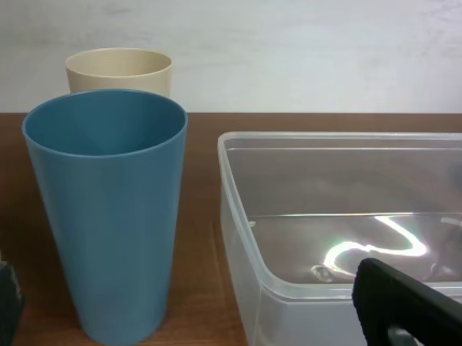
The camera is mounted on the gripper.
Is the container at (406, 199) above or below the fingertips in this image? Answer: above
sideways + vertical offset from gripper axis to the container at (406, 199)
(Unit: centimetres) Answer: 24.1 cm to the right and 14.3 cm down
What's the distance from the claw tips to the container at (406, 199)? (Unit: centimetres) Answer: 38.0 cm
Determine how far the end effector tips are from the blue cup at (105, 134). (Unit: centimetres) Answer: 17.0 cm
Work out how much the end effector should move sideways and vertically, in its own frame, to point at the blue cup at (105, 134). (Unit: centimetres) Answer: 6.0 cm to the left and 2.4 cm down
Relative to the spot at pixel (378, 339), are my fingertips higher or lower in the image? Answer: higher
